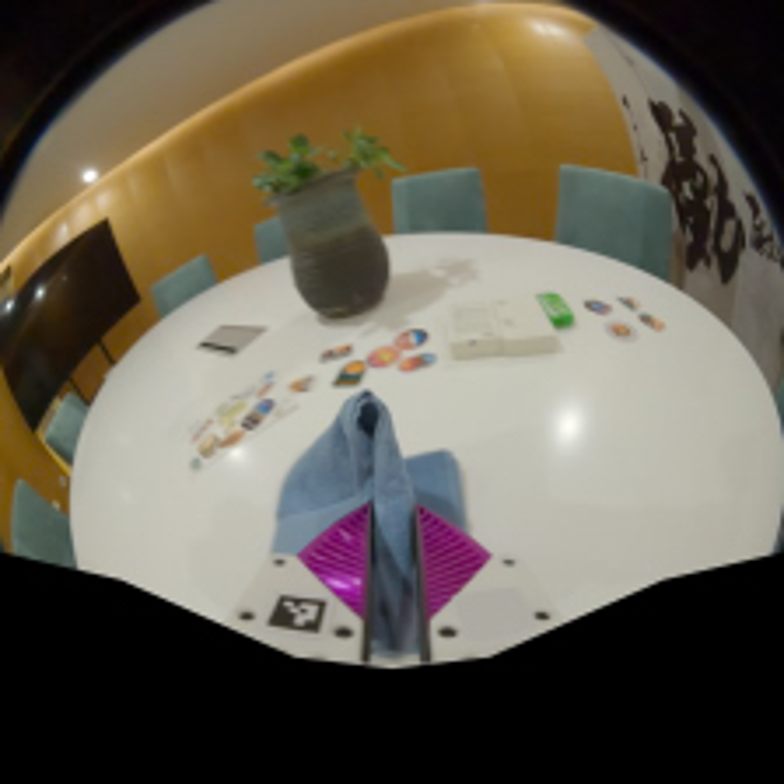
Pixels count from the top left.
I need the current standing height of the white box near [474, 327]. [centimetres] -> 3.0 cm
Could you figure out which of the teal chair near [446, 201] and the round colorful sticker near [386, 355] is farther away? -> The teal chair
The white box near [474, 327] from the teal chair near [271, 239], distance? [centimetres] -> 164.3 cm
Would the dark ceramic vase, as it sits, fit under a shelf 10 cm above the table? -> Nope
